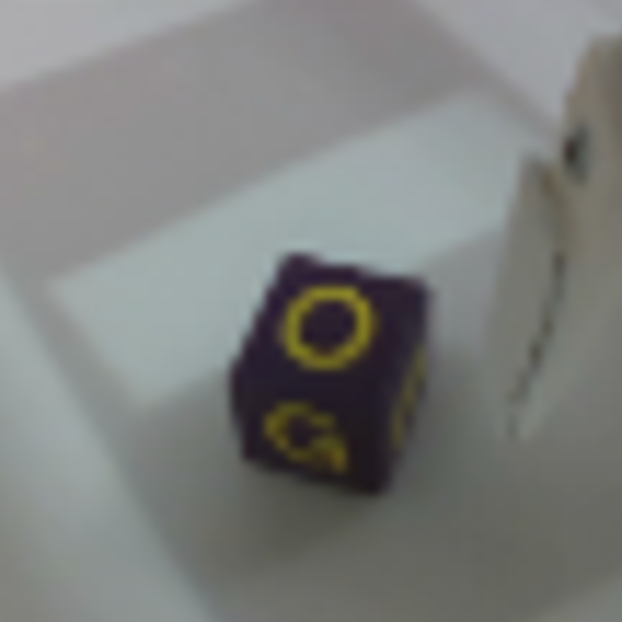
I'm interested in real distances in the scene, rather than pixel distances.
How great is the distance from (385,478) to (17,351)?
0.329 feet

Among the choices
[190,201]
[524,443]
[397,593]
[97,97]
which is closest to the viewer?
[397,593]

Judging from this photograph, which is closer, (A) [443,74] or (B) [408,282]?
(B) [408,282]

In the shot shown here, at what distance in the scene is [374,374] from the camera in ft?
0.832

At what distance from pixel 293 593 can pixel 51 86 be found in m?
0.184

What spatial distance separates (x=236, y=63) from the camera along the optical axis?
14.68 inches

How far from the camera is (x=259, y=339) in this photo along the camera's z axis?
260 millimetres

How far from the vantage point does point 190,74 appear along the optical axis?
37.0cm

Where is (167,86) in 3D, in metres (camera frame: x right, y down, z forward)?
(-0.043, -0.067, 0.366)

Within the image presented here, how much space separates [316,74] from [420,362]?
0.128 m

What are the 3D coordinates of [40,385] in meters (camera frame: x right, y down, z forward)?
(-0.067, 0.018, 0.295)

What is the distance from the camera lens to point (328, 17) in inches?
15.23

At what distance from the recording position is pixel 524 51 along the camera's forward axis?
37.4 centimetres

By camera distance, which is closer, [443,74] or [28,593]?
[28,593]

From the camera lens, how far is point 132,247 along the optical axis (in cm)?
32.5

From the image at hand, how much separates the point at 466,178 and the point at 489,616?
0.434ft

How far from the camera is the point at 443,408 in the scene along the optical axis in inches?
11.42

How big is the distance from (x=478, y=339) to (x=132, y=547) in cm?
10.0

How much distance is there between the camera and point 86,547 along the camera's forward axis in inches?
10.49

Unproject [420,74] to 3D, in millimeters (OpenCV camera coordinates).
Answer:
(33, -71, 369)

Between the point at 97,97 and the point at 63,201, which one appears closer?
the point at 63,201

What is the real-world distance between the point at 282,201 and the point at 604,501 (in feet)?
0.396

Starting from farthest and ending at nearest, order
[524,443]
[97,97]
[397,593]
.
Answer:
[97,97]
[524,443]
[397,593]
